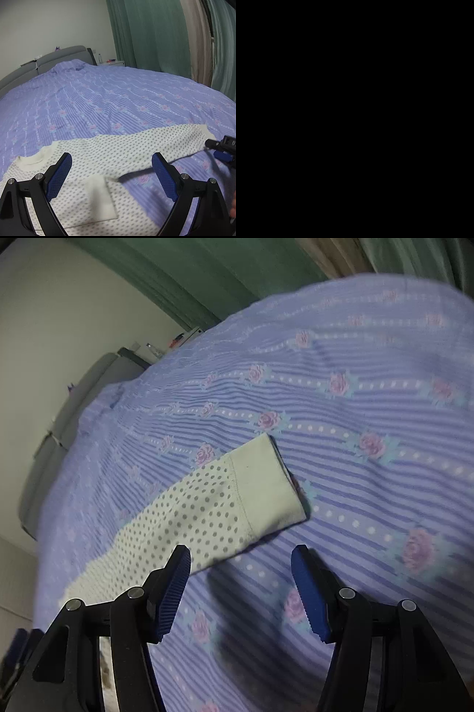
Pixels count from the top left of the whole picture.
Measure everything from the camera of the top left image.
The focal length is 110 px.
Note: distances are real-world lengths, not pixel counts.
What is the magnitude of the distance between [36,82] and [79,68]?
1.807ft

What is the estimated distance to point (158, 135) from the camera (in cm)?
21.9

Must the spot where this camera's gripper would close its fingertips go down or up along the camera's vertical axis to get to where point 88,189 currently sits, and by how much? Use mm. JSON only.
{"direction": "down", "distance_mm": 75}

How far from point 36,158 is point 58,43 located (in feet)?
6.736

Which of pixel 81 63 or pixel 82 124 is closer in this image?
pixel 82 124

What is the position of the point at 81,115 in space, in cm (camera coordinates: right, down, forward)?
(-10.9, -0.9, 32.5)

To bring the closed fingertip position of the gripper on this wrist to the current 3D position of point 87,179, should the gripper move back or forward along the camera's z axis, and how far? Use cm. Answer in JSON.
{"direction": "forward", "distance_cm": 3.5}

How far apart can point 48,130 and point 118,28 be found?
6.864 feet

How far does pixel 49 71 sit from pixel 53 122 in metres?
1.267

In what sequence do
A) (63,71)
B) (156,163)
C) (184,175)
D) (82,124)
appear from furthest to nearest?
1. (63,71)
2. (82,124)
3. (156,163)
4. (184,175)

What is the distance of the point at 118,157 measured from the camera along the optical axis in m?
0.192

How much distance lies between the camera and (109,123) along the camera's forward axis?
28.1 cm

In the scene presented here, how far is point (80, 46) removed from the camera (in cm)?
155.0

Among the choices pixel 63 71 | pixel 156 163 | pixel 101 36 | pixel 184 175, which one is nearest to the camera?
pixel 184 175

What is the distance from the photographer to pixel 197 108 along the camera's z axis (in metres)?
0.297

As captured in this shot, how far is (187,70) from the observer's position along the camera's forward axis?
40.89 inches

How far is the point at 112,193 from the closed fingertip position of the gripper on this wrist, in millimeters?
82

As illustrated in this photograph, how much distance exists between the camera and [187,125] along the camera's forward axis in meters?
0.238

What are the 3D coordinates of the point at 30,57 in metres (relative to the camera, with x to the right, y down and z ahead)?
(-1.471, -1.070, 1.249)

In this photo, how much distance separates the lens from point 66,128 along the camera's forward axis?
0.930ft

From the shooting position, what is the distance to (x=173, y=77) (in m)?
0.512

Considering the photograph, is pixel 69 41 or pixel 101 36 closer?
pixel 69 41

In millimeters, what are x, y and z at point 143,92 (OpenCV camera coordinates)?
(93, -97, 399)

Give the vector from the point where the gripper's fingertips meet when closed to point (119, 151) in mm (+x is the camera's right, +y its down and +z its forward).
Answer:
(10, 22, 77)

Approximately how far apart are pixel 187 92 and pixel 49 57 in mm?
1872

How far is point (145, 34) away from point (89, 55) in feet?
3.116

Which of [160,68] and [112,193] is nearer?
[112,193]
